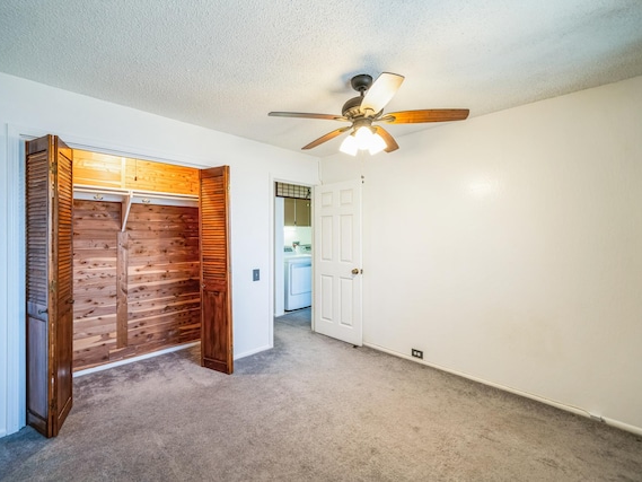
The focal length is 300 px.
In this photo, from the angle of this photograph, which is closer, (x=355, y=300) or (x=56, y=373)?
(x=56, y=373)

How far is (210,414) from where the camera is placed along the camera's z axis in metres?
2.28

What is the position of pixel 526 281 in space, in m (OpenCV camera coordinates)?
(1.74, 0.35, 2.62)

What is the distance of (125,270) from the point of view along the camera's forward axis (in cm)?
326

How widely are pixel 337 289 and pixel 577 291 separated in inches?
94.4

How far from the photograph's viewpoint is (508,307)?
2712mm

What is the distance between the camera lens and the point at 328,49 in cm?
179

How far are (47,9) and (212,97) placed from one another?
1075mm

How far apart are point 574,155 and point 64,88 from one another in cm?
395

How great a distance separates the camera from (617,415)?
2.23 meters

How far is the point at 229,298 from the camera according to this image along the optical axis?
294 cm

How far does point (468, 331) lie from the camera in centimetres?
294

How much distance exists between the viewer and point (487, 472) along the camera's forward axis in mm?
1780

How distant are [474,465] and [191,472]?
66.2 inches

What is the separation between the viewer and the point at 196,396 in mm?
2537

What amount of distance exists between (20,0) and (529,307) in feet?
12.6

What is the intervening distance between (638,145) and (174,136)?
12.1ft

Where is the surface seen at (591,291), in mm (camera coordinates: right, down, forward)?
(2031, 382, 2334)

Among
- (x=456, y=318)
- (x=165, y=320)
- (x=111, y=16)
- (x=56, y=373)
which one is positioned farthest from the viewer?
(x=165, y=320)

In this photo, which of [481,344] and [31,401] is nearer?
[31,401]

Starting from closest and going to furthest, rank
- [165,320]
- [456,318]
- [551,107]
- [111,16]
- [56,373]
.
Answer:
[111,16], [56,373], [551,107], [456,318], [165,320]

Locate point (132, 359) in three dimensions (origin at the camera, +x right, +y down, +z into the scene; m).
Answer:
(-2.11, 1.32, 3.26)

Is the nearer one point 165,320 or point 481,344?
point 481,344
